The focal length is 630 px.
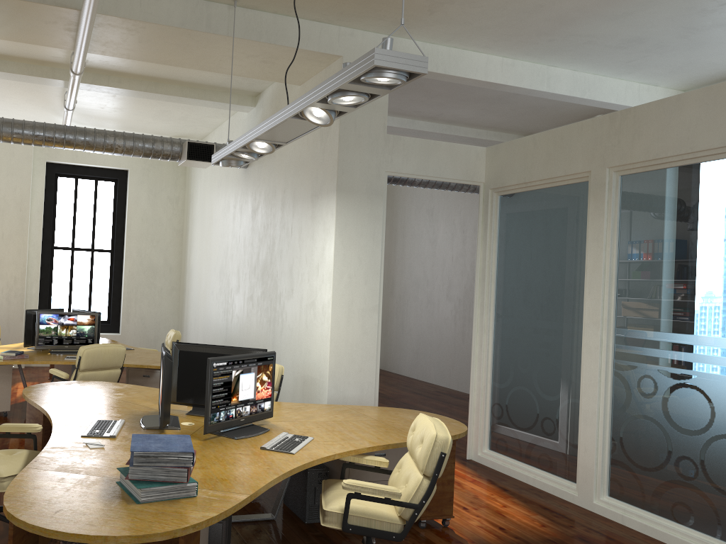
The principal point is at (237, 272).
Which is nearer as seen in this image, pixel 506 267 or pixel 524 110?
pixel 506 267

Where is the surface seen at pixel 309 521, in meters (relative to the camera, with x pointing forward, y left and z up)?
(4.78, -0.55, -1.90)

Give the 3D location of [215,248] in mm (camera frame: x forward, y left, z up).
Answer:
(10479, 359, 384)

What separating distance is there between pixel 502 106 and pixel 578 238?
3.69 meters

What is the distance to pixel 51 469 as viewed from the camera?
3.40m

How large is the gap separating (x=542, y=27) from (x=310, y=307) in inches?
141

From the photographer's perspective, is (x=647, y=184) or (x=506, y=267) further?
(x=506, y=267)

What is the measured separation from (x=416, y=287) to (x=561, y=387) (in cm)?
726

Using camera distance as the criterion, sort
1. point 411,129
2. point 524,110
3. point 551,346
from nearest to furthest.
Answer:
point 551,346 < point 524,110 < point 411,129

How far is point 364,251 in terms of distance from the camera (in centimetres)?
643

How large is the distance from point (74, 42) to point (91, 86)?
196cm

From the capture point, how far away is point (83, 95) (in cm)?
924

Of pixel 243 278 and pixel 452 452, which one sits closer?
pixel 452 452

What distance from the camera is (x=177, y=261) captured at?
507 inches

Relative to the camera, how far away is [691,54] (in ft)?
21.8

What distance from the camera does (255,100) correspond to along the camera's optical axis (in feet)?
29.2

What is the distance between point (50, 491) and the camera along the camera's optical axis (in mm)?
3072

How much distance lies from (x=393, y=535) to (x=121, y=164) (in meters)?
10.2

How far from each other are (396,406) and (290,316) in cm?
346

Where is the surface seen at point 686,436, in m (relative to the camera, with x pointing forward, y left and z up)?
(4.70, -3.36, -1.23)

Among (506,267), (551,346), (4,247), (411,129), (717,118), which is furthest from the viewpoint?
(4,247)

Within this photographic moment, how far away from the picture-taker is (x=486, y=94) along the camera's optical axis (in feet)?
27.2

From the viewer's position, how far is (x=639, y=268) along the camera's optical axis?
202 inches
